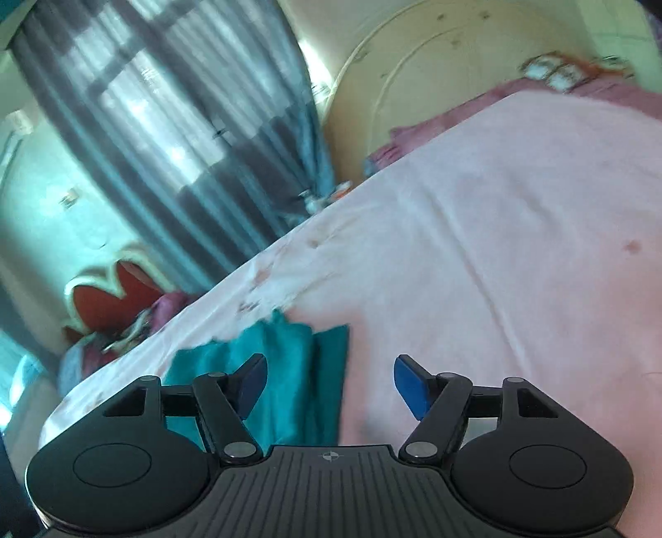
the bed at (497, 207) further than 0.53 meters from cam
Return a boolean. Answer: False
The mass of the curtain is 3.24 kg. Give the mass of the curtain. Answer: The curtain has a mass of 3.24 kg.
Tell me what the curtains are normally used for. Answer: Curtains are normally used to cover a window, blocking light and giving privacy.
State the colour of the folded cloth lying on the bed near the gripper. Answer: The folded cloth is teal.
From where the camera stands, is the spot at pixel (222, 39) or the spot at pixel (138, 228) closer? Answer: The spot at pixel (222, 39)
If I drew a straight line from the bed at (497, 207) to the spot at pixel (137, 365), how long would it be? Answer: Around 0.717 meters
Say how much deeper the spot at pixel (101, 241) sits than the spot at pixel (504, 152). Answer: Around 1.194 meters
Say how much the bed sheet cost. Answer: I can't tell the price of the bed sheet from the photo.
